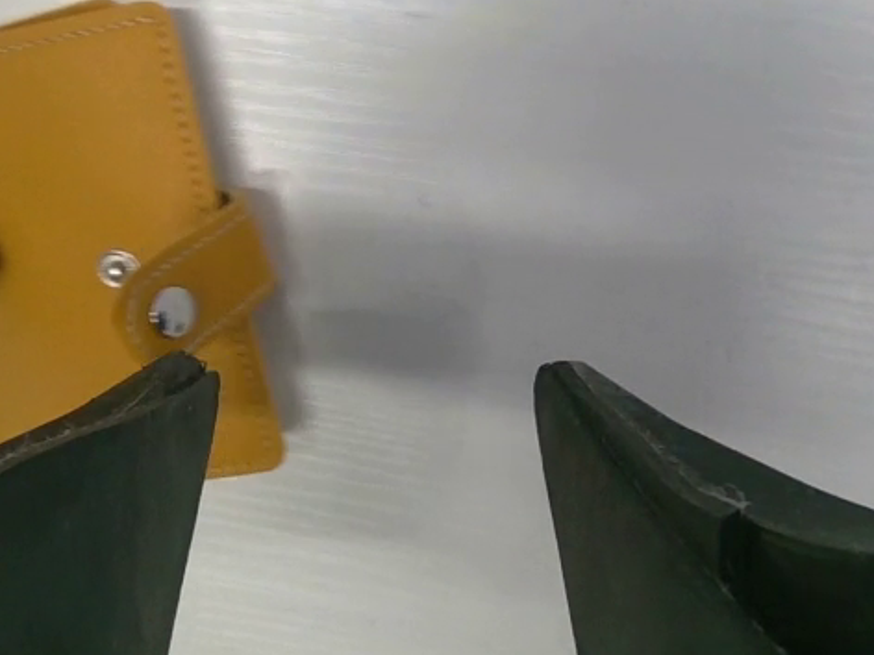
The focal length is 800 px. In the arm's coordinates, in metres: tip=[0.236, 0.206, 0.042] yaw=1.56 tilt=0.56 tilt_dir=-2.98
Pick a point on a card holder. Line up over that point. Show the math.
Card holder: pixel (24, 128)
Where the gripper would land: (390, 311)
Offset right in the picture ≈ -0.077 m
Offset up in the picture ≈ 0.040 m
Picture right, in the arm's axes = (cos(yaw), sin(yaw)) = (cos(1.56), sin(1.56)) = (0.011, 1.000)
Picture up, in the arm's axes = (-sin(yaw), cos(yaw)) = (-1.000, 0.011)
Move = offset right × picture right + offset up × picture up = -0.077 × (0.011, 1.000) + 0.040 × (-1.000, 0.011) = (-0.041, -0.077) m
Target = tip + move = (0.236, 0.206) + (-0.041, -0.077) = (0.195, 0.129) m
Length of the move = √((-0.041)² + (-0.077)²) = 0.087 m
Lined up before moving (within 0.02 m)? 0.087 ≥ 0.02, so no
